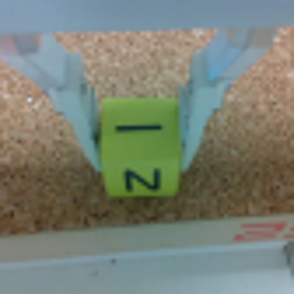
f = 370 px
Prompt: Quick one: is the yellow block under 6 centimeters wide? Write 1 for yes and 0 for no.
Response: 1

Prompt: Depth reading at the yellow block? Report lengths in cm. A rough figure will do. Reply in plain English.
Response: Its depth is about 15 centimeters.

